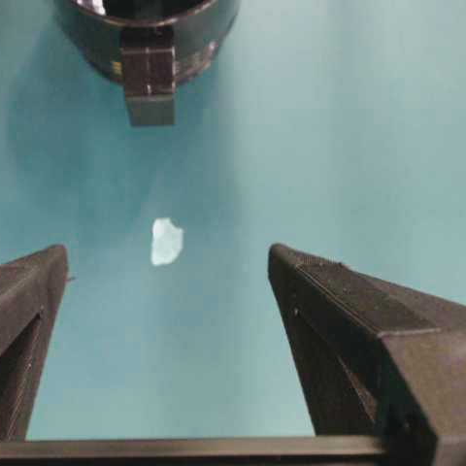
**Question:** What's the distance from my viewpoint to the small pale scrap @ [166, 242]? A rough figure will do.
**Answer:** 24 centimetres

